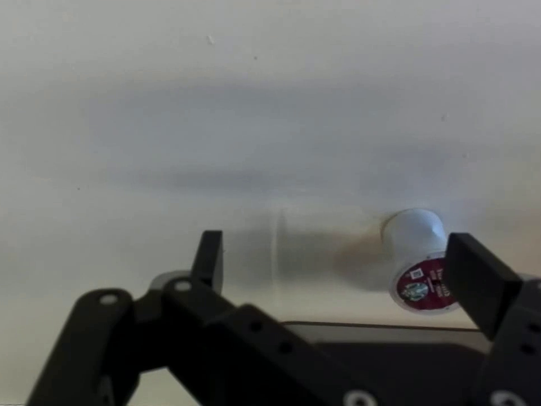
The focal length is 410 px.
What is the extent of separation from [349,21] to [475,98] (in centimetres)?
7.7

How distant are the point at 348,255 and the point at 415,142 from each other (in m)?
0.087

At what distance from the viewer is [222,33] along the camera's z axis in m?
0.191

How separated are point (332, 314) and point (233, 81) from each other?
0.188 meters

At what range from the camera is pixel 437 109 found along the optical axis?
21.6 cm

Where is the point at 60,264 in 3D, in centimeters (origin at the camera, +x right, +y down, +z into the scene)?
(-14.1, 4.1, 27.3)

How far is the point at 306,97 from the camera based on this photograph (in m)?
0.210

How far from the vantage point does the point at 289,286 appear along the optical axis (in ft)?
0.952

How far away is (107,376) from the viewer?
0.273 feet

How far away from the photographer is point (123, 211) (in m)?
0.249

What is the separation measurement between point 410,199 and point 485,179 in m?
0.042

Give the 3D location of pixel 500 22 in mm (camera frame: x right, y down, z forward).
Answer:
(104, -82, 192)

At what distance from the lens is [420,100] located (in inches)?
8.37

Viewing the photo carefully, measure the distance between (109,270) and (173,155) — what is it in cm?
10.5

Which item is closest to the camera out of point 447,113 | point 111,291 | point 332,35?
point 111,291

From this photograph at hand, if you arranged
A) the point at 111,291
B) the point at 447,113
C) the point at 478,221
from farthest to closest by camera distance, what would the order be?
1. the point at 478,221
2. the point at 447,113
3. the point at 111,291

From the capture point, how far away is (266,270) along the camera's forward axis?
28.1cm

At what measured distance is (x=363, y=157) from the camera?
0.758 ft

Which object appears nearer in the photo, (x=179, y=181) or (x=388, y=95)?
(x=388, y=95)

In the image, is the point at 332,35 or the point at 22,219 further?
the point at 22,219

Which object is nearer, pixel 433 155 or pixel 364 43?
pixel 364 43

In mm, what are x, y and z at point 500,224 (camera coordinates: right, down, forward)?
(141, 13, 261)

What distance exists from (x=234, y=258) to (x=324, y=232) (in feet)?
0.204
